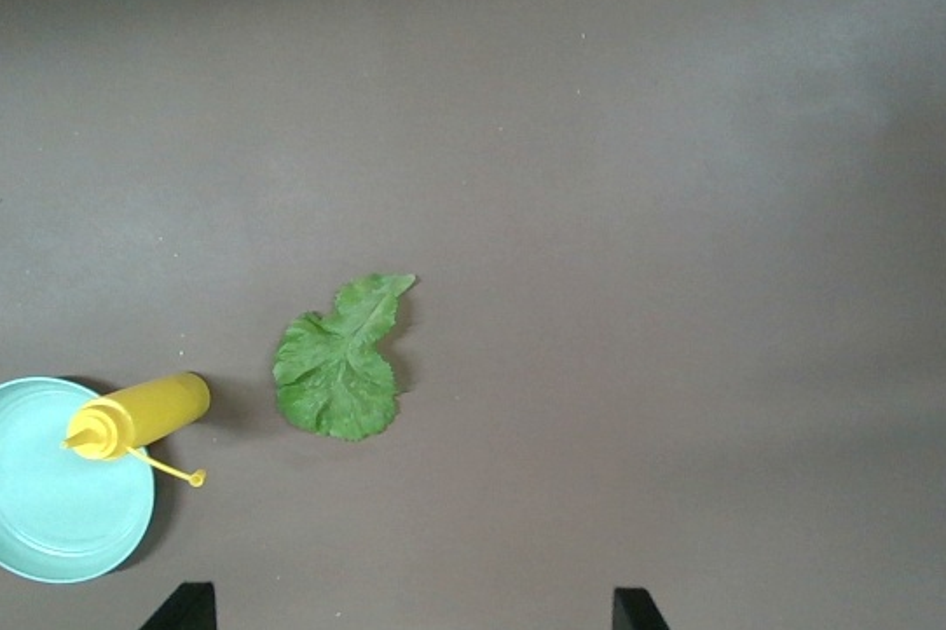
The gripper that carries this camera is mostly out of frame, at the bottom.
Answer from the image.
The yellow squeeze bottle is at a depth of 47.9 centimetres.
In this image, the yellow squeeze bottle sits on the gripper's left.
